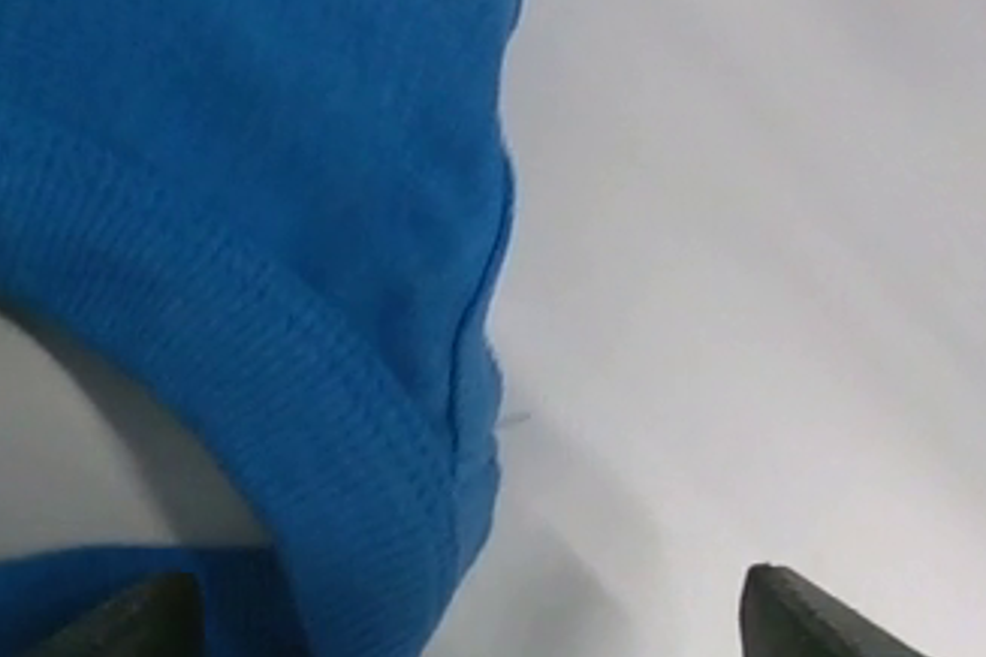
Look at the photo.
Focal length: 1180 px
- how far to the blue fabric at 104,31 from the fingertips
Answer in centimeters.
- The Euclidean distance from the gripper fingertips to the blue fabric is 8.0 cm.
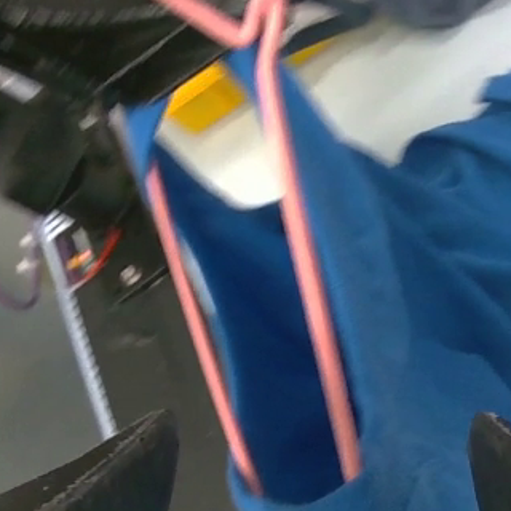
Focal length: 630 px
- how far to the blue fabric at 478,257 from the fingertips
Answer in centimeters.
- The Euclidean distance from the gripper fingertips to the blue fabric at 478,257 is 26.0 cm.
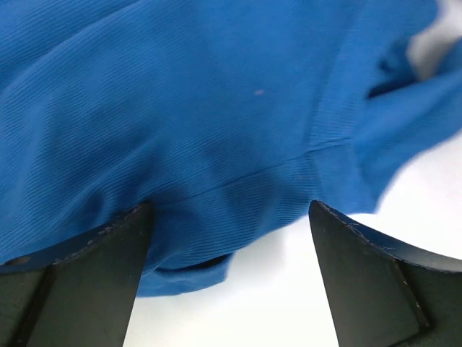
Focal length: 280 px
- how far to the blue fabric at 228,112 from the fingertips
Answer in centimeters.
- The Euclidean distance from the gripper fingertips to the blue fabric is 5.0 cm.
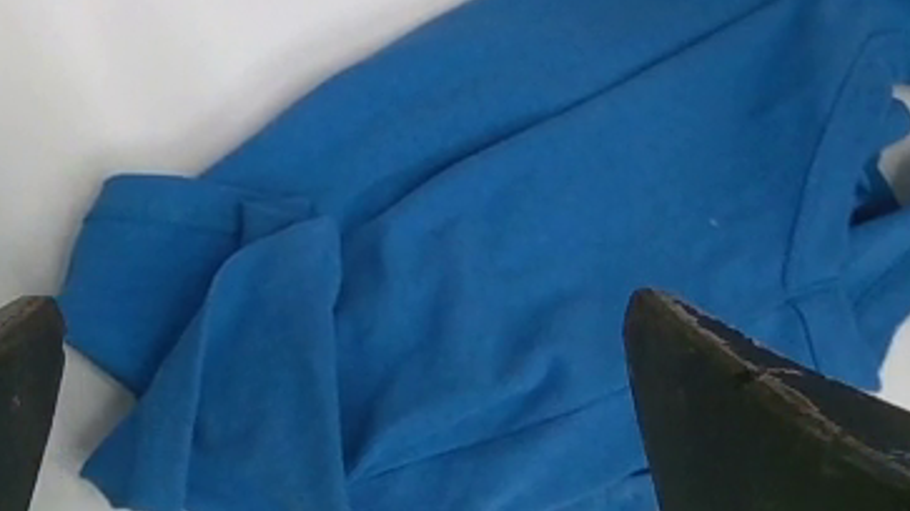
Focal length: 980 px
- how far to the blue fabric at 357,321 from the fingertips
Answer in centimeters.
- The Euclidean distance from the gripper fingertips to the blue fabric is 20.0 cm.
